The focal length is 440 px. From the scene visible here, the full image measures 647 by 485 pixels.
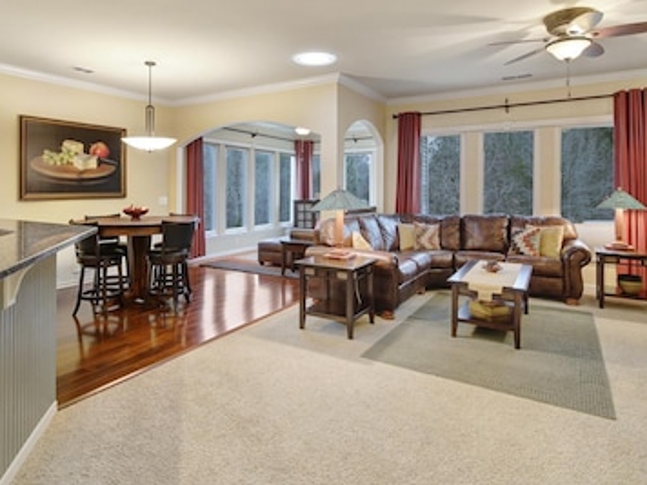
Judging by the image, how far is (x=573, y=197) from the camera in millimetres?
6050

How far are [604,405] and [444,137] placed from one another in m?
4.59

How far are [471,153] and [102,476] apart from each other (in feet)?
19.6

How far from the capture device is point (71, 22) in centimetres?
325

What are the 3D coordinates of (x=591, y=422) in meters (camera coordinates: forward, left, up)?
(2.74, -1.48, -0.97)

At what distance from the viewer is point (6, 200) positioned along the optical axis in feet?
15.4

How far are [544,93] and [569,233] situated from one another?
188cm

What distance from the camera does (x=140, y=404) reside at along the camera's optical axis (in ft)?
8.87

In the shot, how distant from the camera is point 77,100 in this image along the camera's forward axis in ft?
17.2

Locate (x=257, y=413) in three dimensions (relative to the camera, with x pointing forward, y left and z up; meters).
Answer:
(2.68, 0.41, -0.98)

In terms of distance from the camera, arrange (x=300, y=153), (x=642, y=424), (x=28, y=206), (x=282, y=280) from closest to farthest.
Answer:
(x=642, y=424), (x=28, y=206), (x=282, y=280), (x=300, y=153)

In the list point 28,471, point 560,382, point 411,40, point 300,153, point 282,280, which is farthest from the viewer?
point 300,153

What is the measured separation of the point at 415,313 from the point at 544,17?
2.96m

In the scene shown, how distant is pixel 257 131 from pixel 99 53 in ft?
15.4

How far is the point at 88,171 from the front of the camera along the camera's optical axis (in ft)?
17.9

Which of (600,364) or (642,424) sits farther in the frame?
(600,364)

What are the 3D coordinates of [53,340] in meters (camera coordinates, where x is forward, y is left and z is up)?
(2.52, 1.61, -0.56)

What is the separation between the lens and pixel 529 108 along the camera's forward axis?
6.03 m

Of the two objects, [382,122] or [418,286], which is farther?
[382,122]

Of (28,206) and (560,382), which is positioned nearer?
(560,382)

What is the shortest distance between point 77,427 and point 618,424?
3.00m

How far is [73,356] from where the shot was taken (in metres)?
3.32

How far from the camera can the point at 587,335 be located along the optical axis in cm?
425
